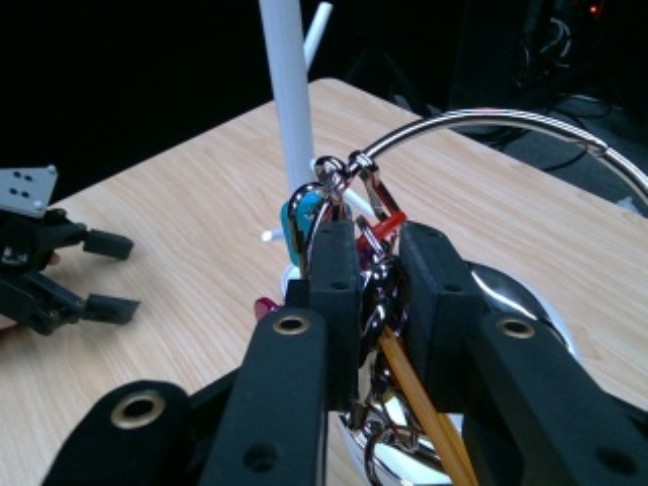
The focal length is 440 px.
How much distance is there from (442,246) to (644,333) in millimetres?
325

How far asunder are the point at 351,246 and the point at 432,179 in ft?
1.315

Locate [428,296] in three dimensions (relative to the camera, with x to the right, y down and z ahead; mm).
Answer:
(20, 10, 82)

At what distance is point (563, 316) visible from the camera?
1.122 ft

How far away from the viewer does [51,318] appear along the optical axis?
0.313 m

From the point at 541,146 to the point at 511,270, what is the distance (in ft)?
4.642

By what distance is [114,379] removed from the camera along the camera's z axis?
0.342 meters

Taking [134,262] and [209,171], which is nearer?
[134,262]

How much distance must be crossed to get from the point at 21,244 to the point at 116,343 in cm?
10.4

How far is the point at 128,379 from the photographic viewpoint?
1.119 ft

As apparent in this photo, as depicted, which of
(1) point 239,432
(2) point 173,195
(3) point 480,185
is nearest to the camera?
(1) point 239,432

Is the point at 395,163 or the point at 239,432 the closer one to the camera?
the point at 239,432

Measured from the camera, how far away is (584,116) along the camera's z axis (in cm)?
167.1

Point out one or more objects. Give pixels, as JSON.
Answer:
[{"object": "large glossy metal ring", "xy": [620, 183]}]

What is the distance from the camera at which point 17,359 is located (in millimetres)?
363

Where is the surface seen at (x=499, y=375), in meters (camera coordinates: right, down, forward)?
(0.026, 0.020, 0.064)

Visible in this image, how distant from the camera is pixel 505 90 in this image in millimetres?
1469

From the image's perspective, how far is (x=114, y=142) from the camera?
0.941 meters
